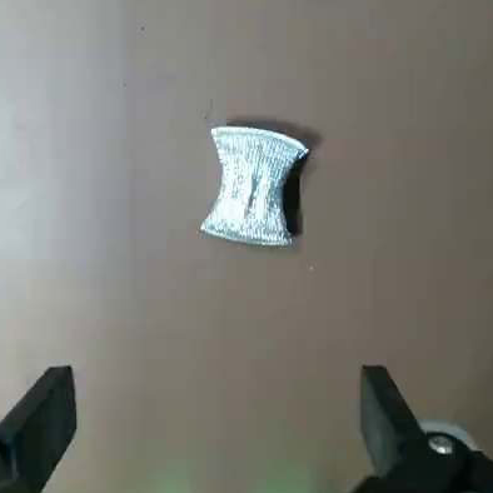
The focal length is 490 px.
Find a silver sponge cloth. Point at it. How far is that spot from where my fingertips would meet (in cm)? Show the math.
Where the fingertips would meet: at (221, 370), depth ≈ 15.6 cm
Silver sponge cloth: at (255, 155), depth ≈ 46.8 cm
Forward = object depth - fingertip depth = 46.8 - 15.6 = 31.2 cm
Right of the fingertips ≈ 1.6 cm
Down from the fingertips ≈ -9.8 cm
Total distance = sqrt(forward^2 + right^2 + down^2) = sqrt(31.2^2 + 1.6^2 + (-9.8)^2) = 32.7 cm
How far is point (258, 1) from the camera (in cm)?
44.0
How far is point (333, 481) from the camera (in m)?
0.62
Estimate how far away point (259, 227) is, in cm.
49.2
